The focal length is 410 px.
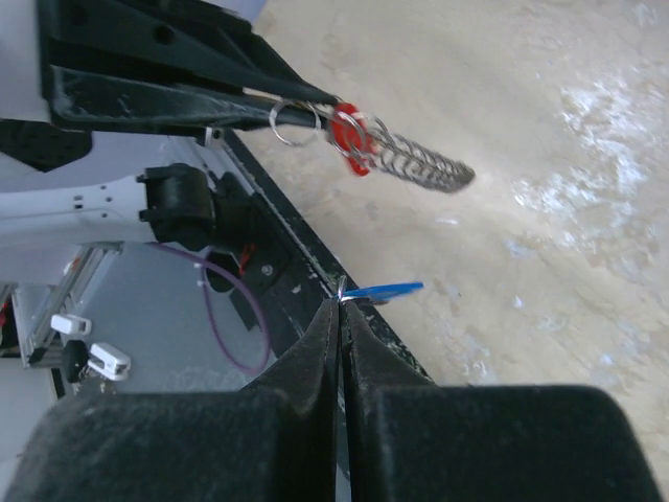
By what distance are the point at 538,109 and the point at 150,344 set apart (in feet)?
2.15

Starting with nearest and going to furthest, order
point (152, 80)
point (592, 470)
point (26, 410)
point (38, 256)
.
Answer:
1. point (592, 470)
2. point (152, 80)
3. point (38, 256)
4. point (26, 410)

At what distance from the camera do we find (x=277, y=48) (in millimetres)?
604

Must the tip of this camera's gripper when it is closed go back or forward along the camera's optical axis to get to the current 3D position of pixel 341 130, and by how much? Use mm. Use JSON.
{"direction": "forward", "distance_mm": 41}

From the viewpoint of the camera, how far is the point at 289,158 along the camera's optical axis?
554mm

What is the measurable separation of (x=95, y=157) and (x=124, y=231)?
13.32 inches

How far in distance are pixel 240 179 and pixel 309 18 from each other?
24.5 centimetres

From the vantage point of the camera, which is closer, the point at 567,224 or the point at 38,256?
the point at 567,224

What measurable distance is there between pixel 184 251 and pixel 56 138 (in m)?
0.38

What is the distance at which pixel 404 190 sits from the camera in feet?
1.44

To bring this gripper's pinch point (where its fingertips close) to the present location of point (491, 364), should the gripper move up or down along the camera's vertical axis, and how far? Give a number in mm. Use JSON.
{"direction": "down", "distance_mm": 79}

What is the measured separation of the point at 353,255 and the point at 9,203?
1.174 ft

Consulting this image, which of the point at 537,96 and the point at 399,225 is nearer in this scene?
the point at 537,96

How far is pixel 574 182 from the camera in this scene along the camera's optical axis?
34.0cm

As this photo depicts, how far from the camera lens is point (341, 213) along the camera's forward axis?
0.49 meters

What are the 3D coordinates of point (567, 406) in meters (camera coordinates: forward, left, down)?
(0.033, -0.018, 0.012)

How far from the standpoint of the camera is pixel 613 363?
30.8cm

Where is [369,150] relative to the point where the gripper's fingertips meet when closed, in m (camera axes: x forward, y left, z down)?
(0.042, -0.014, -0.065)

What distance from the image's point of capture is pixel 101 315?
0.80 metres

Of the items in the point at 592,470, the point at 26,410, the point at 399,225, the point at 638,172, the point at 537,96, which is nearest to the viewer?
the point at 592,470

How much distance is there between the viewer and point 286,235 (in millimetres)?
529

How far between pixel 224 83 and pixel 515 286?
286 millimetres

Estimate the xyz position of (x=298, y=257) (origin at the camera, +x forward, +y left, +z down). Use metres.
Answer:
(0.512, 0.053, 0.001)

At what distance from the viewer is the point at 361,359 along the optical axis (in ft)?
0.28

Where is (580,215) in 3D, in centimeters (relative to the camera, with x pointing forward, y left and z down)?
(33.4, -19.7, -3.3)

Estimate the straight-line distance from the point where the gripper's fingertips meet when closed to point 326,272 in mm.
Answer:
342

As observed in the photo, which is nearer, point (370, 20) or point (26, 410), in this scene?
point (370, 20)
